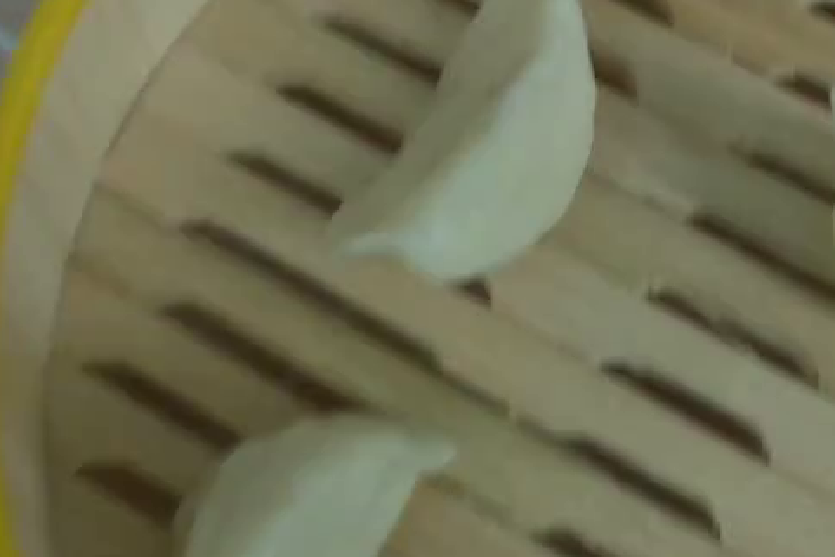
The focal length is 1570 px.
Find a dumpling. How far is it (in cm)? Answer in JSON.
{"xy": [476, 186], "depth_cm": 23.6}
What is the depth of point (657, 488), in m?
0.24
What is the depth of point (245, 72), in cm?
25.7
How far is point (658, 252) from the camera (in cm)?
25.1
